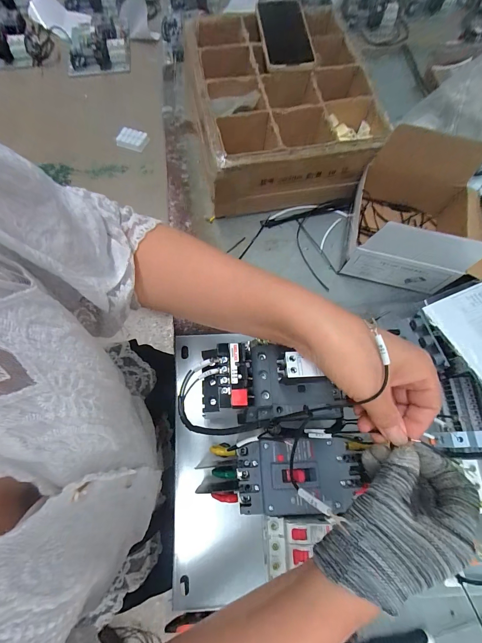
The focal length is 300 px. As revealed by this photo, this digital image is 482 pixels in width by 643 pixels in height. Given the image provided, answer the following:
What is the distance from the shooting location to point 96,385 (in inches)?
7.95

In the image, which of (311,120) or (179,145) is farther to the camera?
(179,145)

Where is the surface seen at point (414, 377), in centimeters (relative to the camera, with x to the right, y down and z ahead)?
(13.1, 4.4, 22.7)

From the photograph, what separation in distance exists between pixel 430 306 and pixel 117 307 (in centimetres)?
34.6

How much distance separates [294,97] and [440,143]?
0.230 meters

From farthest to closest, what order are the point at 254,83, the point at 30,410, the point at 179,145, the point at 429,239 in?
the point at 179,145
the point at 254,83
the point at 429,239
the point at 30,410

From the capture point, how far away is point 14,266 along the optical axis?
0.180 m

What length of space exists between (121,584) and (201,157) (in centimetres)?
65.2

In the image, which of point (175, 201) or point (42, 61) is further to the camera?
point (42, 61)

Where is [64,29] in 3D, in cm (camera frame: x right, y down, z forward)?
(-90.1, -146.8, 158.2)

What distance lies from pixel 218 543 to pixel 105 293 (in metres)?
0.414

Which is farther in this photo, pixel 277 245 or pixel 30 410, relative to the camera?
pixel 277 245

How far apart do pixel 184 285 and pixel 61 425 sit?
0.478 ft

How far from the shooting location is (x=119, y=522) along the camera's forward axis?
10.14 inches

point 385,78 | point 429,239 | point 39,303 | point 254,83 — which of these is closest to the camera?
point 39,303

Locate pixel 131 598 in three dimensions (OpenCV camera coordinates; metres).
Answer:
(-0.164, 0.413, 0.407)

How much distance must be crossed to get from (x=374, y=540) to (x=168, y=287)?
0.248 metres

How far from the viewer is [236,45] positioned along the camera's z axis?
53.1 cm

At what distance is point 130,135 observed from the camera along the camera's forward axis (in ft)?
4.669

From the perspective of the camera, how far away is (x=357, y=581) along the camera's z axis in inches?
7.18

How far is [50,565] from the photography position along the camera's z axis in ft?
0.511

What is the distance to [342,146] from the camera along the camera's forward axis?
1.521 feet

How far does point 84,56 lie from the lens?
1530 mm
